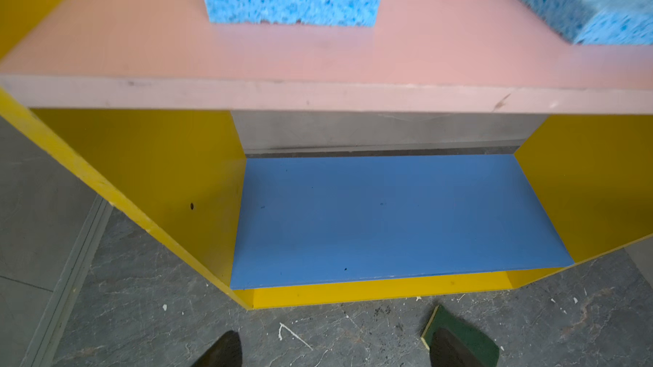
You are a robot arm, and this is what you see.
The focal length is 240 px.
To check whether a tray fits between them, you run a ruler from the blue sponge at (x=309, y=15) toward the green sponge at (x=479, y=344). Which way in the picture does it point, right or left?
right

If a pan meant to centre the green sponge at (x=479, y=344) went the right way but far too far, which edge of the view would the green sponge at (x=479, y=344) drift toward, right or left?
left

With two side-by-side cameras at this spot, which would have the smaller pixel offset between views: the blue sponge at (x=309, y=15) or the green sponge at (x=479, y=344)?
the green sponge

